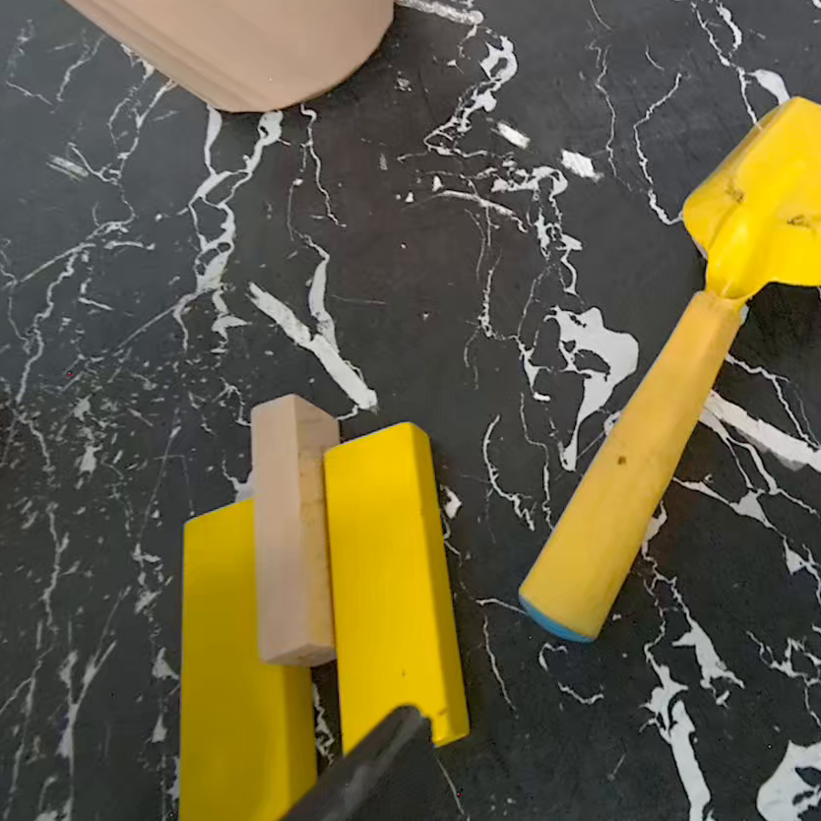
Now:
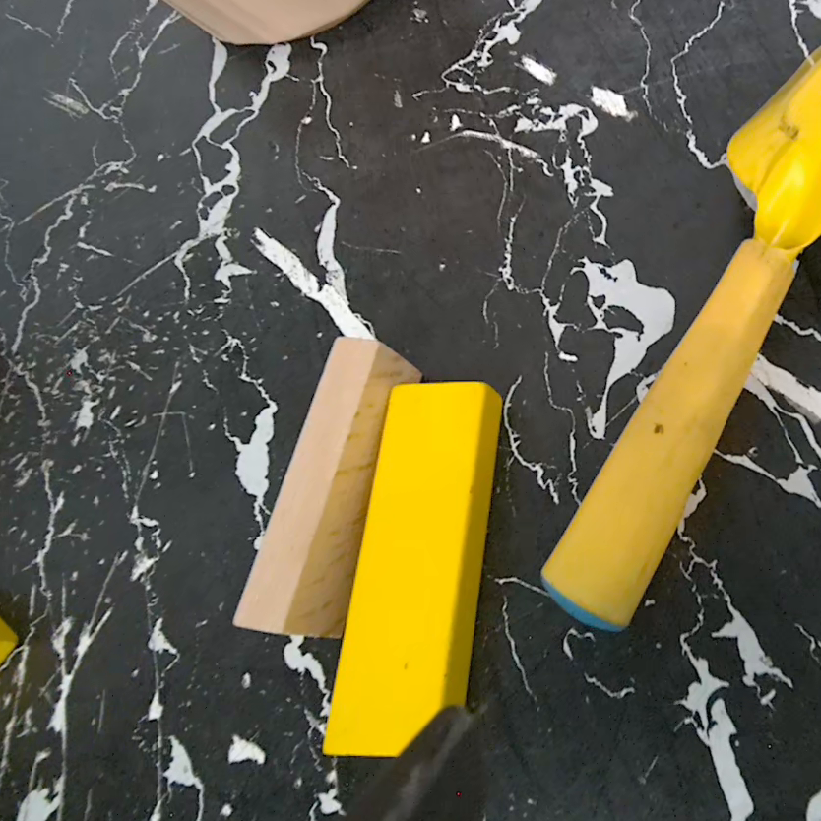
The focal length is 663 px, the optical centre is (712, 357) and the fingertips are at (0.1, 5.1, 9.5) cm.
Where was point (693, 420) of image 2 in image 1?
[652, 452]
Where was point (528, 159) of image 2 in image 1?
[504, 217]
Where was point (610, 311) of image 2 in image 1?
[580, 354]
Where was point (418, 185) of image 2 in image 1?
[403, 241]
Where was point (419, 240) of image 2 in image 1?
[404, 292]
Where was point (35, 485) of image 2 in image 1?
[41, 527]
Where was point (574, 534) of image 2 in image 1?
[547, 556]
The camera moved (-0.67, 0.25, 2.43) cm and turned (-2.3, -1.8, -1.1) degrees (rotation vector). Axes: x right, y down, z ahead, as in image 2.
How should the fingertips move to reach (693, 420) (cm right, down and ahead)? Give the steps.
In image 1: (652, 452)
Lens distortion: small
Corrected for the turn = (652, 452) rotated by (2.3, 1.8, 1.1) degrees = (672, 424)
Disparity in x = 672 − 693 = -21 px
Pixels from centre = 672 − 712 = -40 px
Depth = (focal length × move right − pixels from centre × move ahead) / disparity = (663 × (-0.67) − (-40) × 2.43) / (-21) = (-444.21 − (-97.2)) / (-21) = -347.01 / (-21) = 16.5 cm
Right of the camera = (x − centre x) × depth / focal length = (693 − 712) × 16.5 / 663 = -0.5 cm
Down from the camera = (y − centre y) × depth / focal length = (420 − 357) × 16.5 / 663 = 1.6 cm
Offset = (right, down, depth) − fingertips = (-0.5, 1.6, 16.5) − (0.1, 5.1, 9.5) = (-0.6, -3.5, 7.0) cm
Would the fingertips close on that exact spot? no
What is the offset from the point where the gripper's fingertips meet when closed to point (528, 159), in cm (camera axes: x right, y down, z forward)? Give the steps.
In image 1: (504, 217)
Lens distortion: small, but non-square pixels can throw off triangulation
Estimated depth ≈ 24.0 cm
Right of the camera ≈ -6.7 cm
Down from the camera ≈ -6.7 cm
Offset = (right, down, depth) − fingertips = (-6.7, -6.7, 24.0) − (0.1, 5.1, 9.5) = (-6.8, -11.8, 14.5) cm
Would the fingertips close on that exact spot? no
